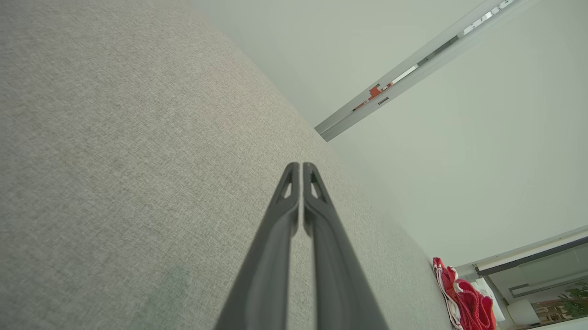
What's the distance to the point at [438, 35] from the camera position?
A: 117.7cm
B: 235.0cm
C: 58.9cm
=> C
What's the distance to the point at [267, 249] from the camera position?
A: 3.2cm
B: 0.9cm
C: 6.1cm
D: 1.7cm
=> C
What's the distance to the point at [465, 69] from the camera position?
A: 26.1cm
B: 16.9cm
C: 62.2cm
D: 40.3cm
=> C
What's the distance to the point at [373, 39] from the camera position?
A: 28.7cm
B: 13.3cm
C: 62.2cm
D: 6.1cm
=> C
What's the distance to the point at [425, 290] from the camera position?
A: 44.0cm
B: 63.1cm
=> A
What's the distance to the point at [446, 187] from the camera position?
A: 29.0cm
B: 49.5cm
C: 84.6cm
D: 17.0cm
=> C
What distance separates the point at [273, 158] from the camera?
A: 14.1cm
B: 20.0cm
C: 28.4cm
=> C
